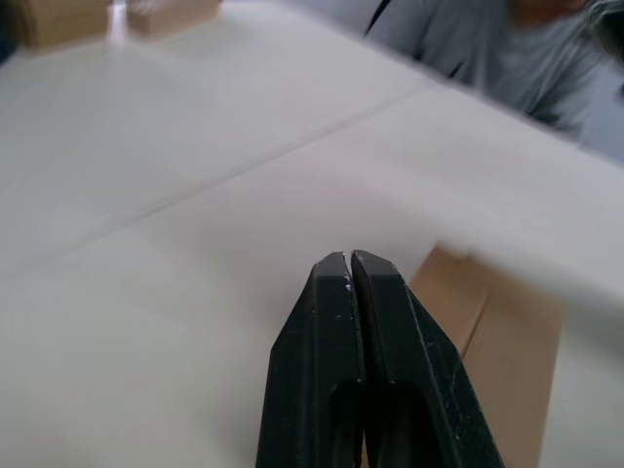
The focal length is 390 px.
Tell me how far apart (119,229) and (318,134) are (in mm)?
211

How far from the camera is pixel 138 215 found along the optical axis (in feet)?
0.820

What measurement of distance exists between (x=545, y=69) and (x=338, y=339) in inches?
36.46

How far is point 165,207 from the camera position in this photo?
262 mm

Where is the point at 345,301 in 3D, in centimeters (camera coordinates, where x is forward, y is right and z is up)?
(6.8, 0.6, -1.2)

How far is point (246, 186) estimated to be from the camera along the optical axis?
11.83 inches

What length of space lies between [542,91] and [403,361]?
931 mm

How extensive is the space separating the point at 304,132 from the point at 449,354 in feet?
1.091

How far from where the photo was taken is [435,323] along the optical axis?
68 millimetres

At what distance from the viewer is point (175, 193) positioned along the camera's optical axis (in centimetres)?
27.5

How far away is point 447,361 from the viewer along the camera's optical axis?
0.198ft

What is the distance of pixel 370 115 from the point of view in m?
0.439

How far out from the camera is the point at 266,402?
5.6 cm

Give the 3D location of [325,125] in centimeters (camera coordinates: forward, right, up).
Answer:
(39.3, 1.3, 10.9)

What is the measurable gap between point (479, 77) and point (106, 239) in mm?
771

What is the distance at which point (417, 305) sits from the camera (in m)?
0.070

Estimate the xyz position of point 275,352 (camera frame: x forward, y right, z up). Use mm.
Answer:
(63, -6, -20)
